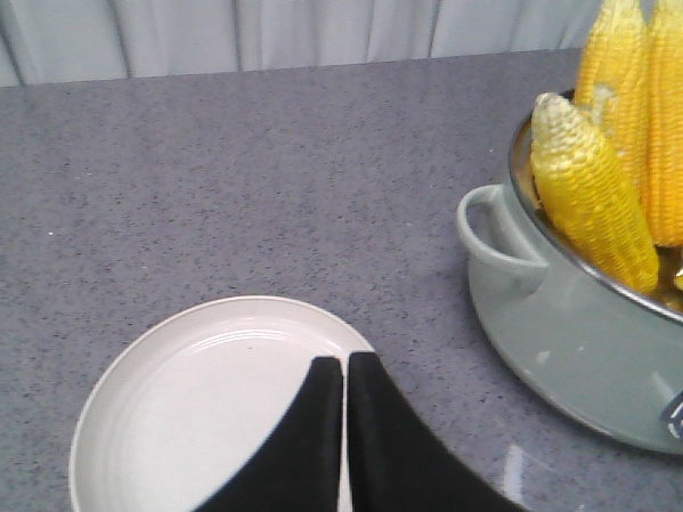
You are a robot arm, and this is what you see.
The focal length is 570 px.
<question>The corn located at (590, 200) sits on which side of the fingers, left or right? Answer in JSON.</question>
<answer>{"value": "right"}</answer>
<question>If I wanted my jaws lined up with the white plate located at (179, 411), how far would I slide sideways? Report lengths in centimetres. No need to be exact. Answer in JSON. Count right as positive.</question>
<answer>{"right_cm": -10}</answer>
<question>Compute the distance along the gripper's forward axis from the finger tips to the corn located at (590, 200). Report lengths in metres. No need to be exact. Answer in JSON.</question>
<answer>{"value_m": 0.18}</answer>
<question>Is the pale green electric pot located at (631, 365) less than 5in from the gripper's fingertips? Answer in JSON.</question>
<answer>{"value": false}</answer>
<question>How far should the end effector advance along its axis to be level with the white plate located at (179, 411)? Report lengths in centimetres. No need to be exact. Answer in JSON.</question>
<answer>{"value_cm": 20}</answer>
